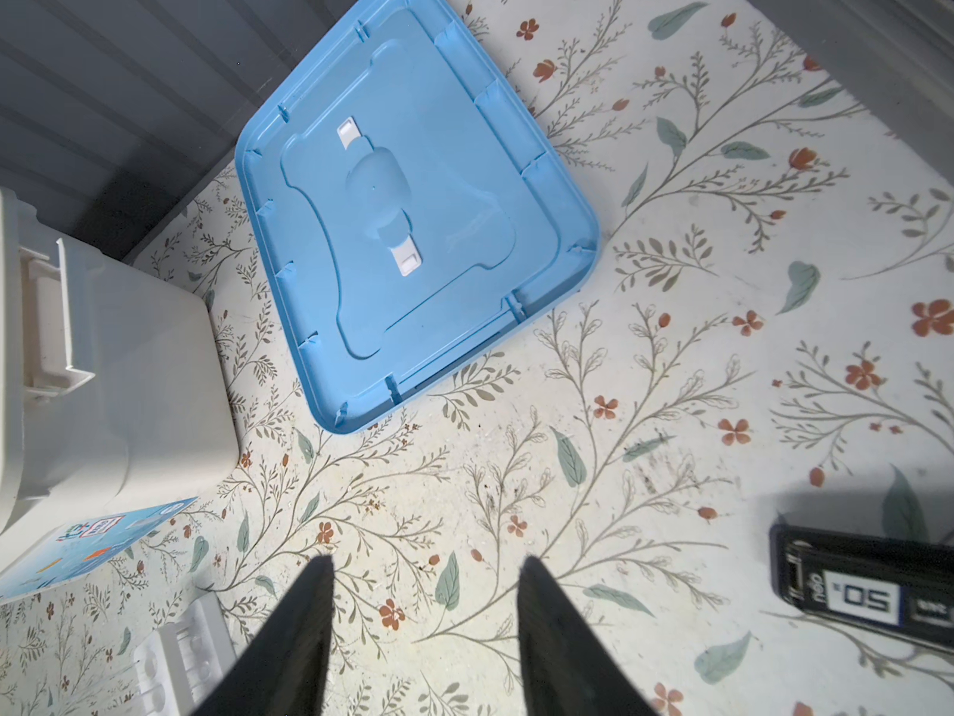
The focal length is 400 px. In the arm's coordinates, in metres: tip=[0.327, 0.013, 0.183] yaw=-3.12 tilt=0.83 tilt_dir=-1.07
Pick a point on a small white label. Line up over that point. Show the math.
Small white label: pixel (858, 599)
Where the gripper would land: (549, 503)
Gap right in the picture ≈ 0.120 m
Gap up in the picture ≈ -0.024 m
Picture right, in the arm's axes = (cos(yaw), sin(yaw)) = (cos(-3.12), sin(-3.12)) = (-1.000, -0.022)
Picture up, in the arm's axes = (-sin(yaw), cos(yaw)) = (0.022, -1.000)
Move = gap right * picture right + gap up * picture up = 0.120 * (-1.000, -0.022) + (-0.024) * (0.022, -1.000) = (-0.121, 0.021) m
Goal = tip + move = (0.327, 0.013) + (-0.121, 0.021) = (0.206, 0.034) m
Length of the move = sqrt((-0.121)^2 + 0.021^2) = 0.123 m
Lined up to begin with (within 0.02 m)? 0.123 >= 0.02, so no
